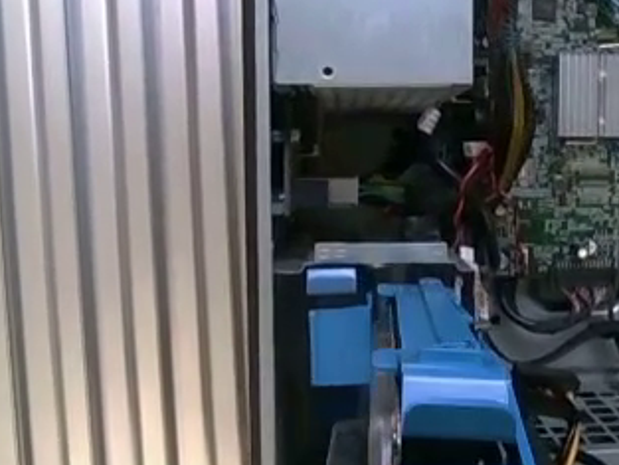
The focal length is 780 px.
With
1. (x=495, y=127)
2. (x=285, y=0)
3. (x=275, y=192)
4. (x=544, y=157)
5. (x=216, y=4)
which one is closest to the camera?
(x=285, y=0)

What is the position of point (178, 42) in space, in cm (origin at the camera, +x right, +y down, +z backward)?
(-6.7, -10.0, -41.6)

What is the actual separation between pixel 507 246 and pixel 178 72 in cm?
19.4

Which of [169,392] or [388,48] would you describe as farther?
[169,392]

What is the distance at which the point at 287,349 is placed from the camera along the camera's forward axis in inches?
10.43

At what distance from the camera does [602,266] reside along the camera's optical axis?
391mm

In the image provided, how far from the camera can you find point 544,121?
0.39 meters

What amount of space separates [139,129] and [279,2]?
0.20 meters

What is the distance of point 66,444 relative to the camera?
1.442ft

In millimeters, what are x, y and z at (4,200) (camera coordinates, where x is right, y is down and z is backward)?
(-160, -17, -427)

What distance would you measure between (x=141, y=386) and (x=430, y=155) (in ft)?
0.66

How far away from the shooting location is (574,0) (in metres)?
0.38

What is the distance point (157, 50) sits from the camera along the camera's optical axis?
417 millimetres

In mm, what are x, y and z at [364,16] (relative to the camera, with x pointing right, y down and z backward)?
(18, -67, -244)

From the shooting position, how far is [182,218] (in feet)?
1.39

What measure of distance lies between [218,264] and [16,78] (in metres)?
0.14

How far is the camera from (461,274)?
259 millimetres

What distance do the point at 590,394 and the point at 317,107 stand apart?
0.739 feet

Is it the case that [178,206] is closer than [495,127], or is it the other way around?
[495,127]

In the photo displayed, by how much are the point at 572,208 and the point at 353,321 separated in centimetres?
18.1

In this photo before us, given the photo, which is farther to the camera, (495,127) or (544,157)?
(544,157)

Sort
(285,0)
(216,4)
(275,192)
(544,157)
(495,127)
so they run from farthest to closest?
1. (216,4)
2. (544,157)
3. (495,127)
4. (275,192)
5. (285,0)

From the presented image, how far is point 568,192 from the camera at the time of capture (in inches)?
15.33
